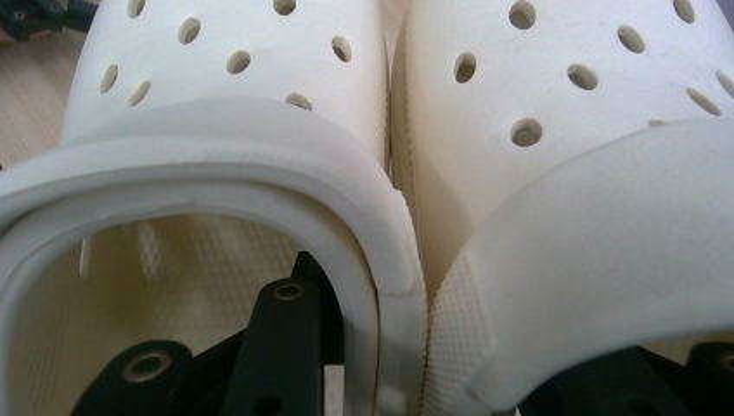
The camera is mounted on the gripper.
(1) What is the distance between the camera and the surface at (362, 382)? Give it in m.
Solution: 0.078
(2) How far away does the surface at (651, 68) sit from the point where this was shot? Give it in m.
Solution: 0.079
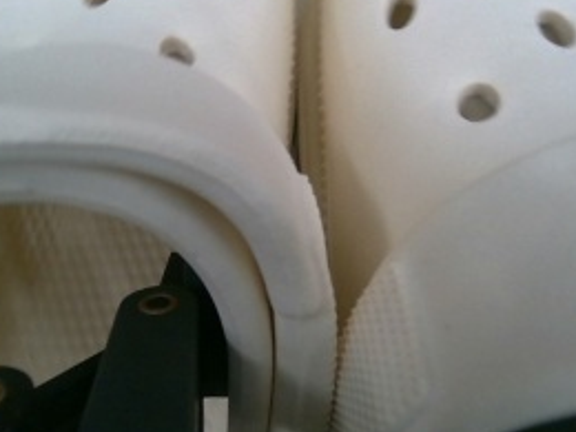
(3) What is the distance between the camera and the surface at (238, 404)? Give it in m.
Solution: 0.080
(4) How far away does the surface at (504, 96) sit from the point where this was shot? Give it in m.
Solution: 0.078
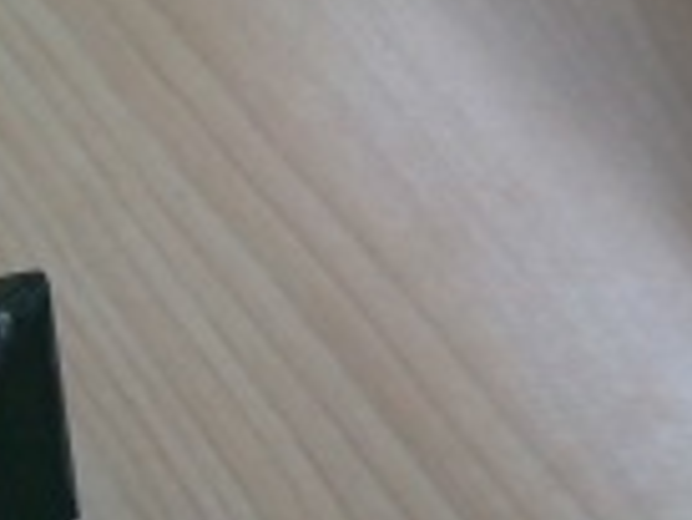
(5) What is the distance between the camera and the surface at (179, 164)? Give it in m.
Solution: 0.282
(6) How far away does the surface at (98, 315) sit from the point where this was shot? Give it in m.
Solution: 0.272
